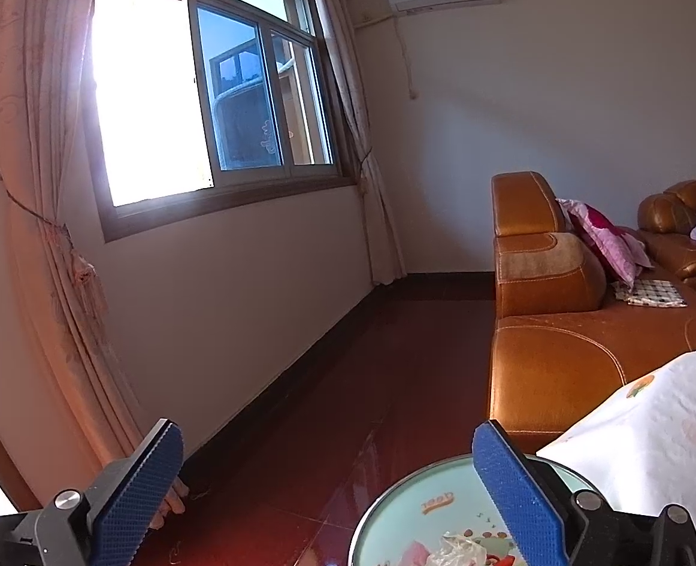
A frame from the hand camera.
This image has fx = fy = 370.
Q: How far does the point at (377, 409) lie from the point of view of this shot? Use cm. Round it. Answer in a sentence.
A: The camera is separated from the point at (377, 409) by 145 centimetres.
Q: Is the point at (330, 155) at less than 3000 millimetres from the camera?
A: yes
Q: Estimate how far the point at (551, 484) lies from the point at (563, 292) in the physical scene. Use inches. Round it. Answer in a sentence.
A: As the crow flies, the point at (563, 292) to the point at (551, 484) is 48 inches.
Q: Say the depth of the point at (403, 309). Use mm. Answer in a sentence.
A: The camera is separated from the point at (403, 309) by 2509 millimetres.
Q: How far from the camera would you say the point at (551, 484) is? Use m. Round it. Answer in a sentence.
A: The distance between the lens and the point at (551, 484) is 0.07 metres.
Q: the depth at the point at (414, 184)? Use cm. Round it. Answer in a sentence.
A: Looking through the camera, the point at (414, 184) is about 265 centimetres away.
